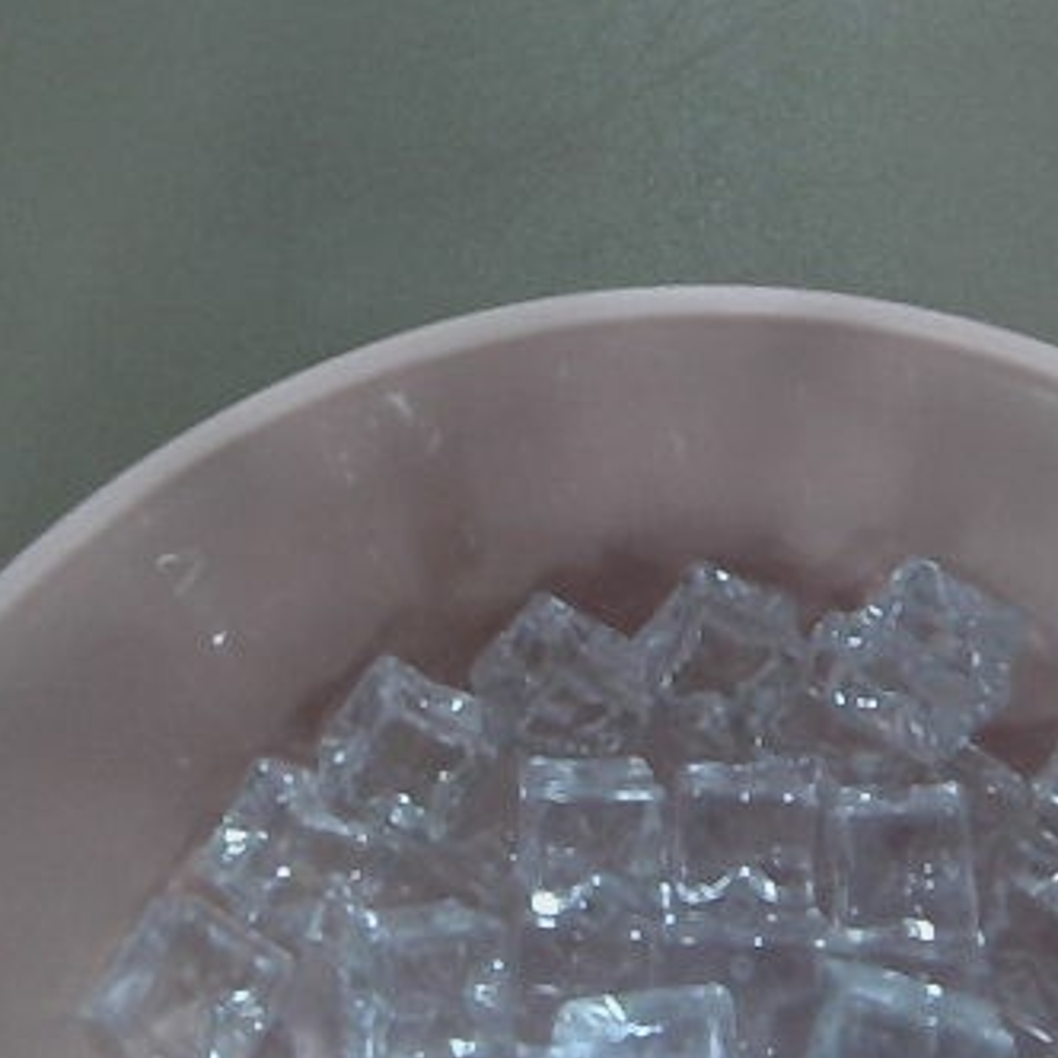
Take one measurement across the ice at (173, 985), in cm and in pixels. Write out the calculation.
Physical size: about 2.3 cm
Edges: (119, 953), (264, 1040)
Size in the image = sqrt((264 - 119)^2 + (1040 - 953)^2) = 169 px
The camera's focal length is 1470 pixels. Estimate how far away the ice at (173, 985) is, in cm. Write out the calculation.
Depth = focal length * physical size / size in the image = 1470 * 2.3 / 169 = 20.0 cm
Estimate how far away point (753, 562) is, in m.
0.209
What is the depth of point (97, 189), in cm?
26.4
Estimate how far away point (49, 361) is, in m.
0.256
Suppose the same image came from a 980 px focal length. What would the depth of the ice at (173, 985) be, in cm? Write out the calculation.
Depth = focal length * physical size / size in the image = 980 * 2.3 / 169 = 13.3 cm
